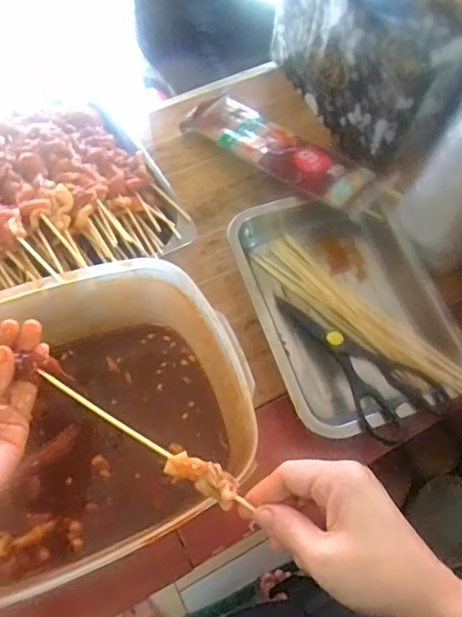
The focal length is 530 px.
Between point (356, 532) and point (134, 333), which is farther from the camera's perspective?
point (134, 333)

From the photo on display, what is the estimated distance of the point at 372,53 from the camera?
0.55 metres

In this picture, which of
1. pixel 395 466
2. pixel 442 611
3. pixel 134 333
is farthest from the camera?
pixel 395 466

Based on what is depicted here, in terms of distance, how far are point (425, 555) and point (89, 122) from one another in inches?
20.22

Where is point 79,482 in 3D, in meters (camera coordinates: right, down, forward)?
(-0.134, 0.154, 0.478)

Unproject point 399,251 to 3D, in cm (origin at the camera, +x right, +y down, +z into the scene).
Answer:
(18.5, -6.2, 58.6)

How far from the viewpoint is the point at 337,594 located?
0.30 metres

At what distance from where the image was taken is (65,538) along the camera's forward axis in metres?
0.46

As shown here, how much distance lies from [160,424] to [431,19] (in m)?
0.48

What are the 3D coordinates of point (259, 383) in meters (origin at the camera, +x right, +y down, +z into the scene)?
(0.030, 0.077, 0.554)

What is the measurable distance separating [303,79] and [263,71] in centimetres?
7.3

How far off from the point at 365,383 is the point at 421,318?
11.5cm

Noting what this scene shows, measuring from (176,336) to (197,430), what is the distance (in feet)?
0.32

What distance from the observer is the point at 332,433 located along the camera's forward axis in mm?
490

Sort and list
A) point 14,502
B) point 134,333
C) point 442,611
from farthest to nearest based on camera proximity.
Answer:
point 134,333
point 14,502
point 442,611

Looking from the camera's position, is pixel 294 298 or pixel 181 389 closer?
pixel 181 389

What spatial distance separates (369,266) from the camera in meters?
0.61

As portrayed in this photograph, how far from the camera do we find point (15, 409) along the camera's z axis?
1.276 feet

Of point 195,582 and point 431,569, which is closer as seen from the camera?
point 431,569

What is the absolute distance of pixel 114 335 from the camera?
1.776ft

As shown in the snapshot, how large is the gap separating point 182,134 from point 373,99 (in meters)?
0.23

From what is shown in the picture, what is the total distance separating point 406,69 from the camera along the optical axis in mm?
523

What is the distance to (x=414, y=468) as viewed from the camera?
103.2 centimetres
